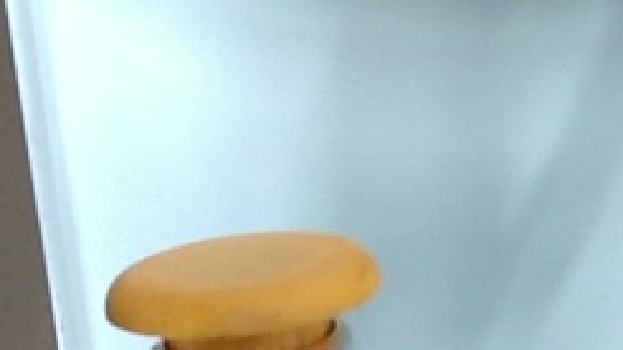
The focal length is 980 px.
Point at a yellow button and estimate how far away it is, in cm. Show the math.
Position in the image: (236, 305)
Edges: (116, 324), (379, 280)
Size in the image = √((379 - 116)² + (324 - 280)²) = 267 px
True size ≈ 3.6 cm
Depth = focal length · true size / size in the image = 980 · 3.6 / 267 = 13.2 cm
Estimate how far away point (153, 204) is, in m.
0.225
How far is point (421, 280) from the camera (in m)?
0.242
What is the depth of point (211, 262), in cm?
14.1
